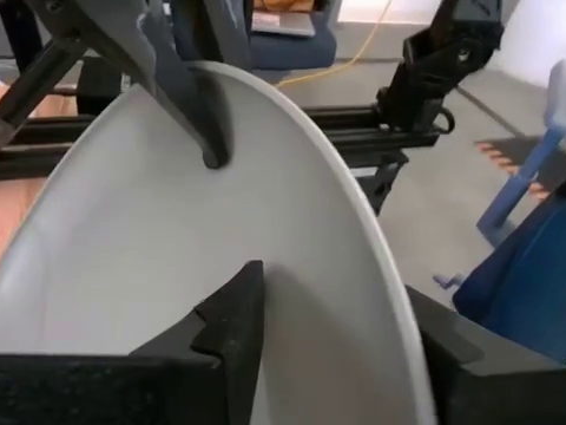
> Depth to the spot at column 565, row 229, please. Use a full sentence.
The depth of the spot at column 565, row 229 is 58.4 cm.
> What's the as-the-crow-flies distance from the spot at column 61, row 262 to the spot at column 565, row 229? Use a full sentence.
In the real scene, the spot at column 61, row 262 and the spot at column 565, row 229 are separated by 66.5 cm, point to point.
> What distance separates the spot at column 61, row 262 from the camera? Use a full sentence.
The z-distance from the camera to the spot at column 61, row 262 is 18.3 cm.
> What's the distance to the spot at column 543, row 254 from the camera position? Use a full sentence.
The image puts the spot at column 543, row 254 at a depth of 56.3 cm.
> Depth of the spot at column 366, row 270 from the viewer? Use a full sentence.
The image puts the spot at column 366, row 270 at a depth of 8.0 cm.
